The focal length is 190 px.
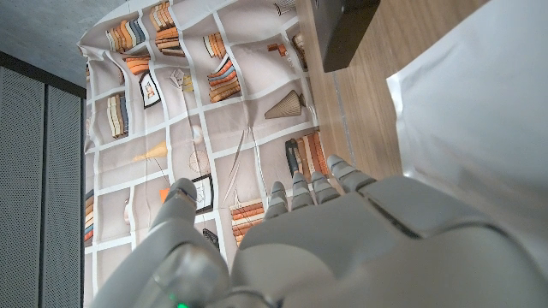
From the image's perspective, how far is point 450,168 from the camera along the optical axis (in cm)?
9.5

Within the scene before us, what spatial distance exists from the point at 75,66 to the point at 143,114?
982mm

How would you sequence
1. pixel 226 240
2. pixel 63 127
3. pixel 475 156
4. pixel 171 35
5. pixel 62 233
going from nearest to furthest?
1. pixel 475 156
2. pixel 226 240
3. pixel 171 35
4. pixel 62 233
5. pixel 63 127

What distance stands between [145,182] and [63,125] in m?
1.147

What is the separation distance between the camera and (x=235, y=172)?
1.995 ft

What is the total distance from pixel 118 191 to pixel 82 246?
34.88 inches

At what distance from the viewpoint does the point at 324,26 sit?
20.1 cm

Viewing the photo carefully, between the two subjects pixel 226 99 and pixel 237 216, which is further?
pixel 226 99

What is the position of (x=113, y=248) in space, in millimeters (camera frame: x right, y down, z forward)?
(-519, 274, 634)

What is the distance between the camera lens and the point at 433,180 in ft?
0.358

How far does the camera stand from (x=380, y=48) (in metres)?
0.165

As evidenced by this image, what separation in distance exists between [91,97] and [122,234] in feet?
1.718

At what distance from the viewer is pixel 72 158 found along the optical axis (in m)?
1.248

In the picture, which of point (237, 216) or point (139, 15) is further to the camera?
point (139, 15)

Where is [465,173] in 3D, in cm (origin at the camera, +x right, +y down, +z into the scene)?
(9.1, 0.6, 8.8)

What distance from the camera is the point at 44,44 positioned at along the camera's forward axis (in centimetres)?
102.9

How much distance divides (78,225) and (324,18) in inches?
65.49

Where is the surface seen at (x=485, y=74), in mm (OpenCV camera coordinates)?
(82, -29, 73)

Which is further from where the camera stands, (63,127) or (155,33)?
(63,127)

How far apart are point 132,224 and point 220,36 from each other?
2.217 feet

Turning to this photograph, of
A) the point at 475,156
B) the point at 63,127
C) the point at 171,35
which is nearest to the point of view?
the point at 475,156

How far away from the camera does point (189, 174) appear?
0.627 meters

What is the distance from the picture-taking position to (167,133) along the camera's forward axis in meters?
0.657
